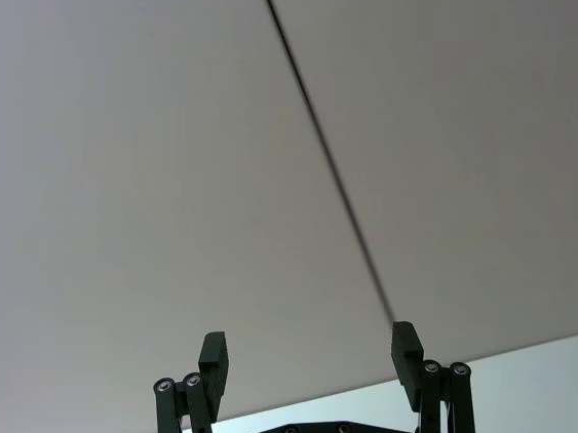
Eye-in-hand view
[request] Where along the depth axis is the spot at (341, 317), counting from the camera, in inches?
[reply] 14.5 inches
[request] how far away is the spot at (58, 238) from the spot at (511, 264)
Measure in inches.
[reply] 15.5 inches
[request] From where the camera is, is the spot at (58, 238) the more distant one compared to the spot at (386, 132)?
[reply] yes
[request] Estimate the camera's range to the spot at (455, 383). Measure in inches.
[reply] 5.2 inches
